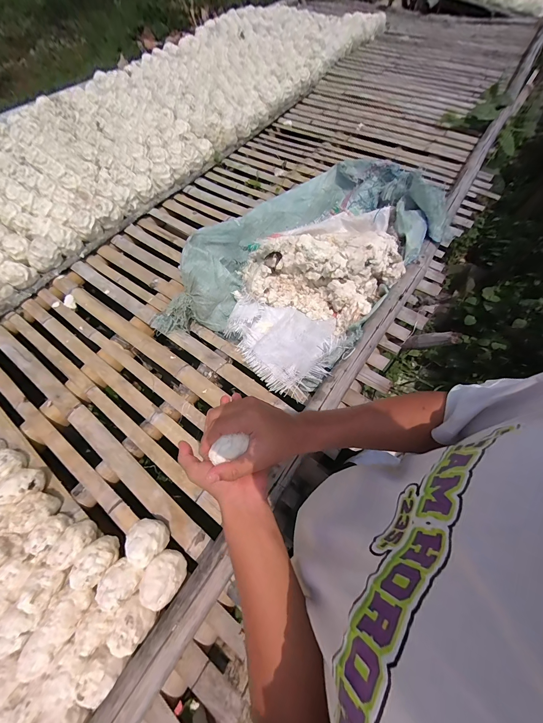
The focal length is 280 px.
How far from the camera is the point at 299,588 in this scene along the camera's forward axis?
0.32 metres

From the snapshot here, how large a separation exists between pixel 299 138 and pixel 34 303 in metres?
1.34

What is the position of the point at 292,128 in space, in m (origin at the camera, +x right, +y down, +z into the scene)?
(0.104, -1.175, 1.428)

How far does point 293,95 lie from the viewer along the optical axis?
1.53 meters

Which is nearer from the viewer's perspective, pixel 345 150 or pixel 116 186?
pixel 116 186

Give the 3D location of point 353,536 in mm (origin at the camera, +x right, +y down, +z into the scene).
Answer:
(76, 163, 263)

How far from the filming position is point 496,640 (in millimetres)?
132

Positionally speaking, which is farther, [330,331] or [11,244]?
[11,244]

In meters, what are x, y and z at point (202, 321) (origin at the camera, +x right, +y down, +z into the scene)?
(-0.193, -0.111, 0.790)

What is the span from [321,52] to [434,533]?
2579mm

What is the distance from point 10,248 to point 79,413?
2.157 ft

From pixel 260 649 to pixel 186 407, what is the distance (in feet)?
1.57

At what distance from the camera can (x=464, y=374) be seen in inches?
56.34

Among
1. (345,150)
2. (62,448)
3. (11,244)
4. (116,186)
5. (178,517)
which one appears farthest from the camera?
(345,150)

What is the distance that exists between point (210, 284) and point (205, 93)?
1.36m

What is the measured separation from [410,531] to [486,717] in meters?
0.10

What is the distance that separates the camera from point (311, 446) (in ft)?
1.20

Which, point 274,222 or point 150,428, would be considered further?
point 274,222

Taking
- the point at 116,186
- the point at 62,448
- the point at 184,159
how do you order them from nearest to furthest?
the point at 62,448, the point at 116,186, the point at 184,159

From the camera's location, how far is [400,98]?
61.65 inches

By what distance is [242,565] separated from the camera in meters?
0.32

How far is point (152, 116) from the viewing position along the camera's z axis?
1336 millimetres

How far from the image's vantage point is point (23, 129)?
50.87 inches
